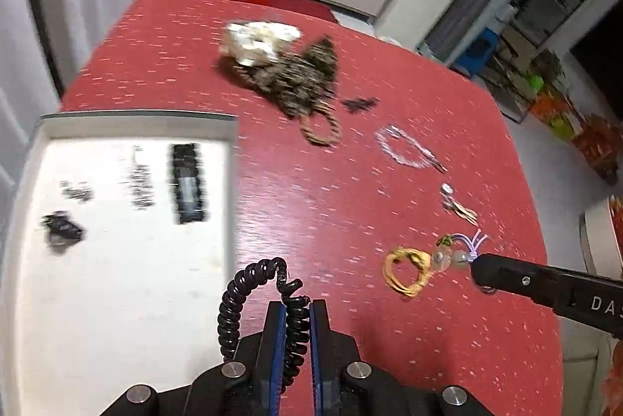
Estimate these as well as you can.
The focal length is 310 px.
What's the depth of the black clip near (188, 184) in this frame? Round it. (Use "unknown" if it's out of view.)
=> About 10 inches
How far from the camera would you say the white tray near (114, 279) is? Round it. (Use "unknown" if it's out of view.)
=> About 8 inches
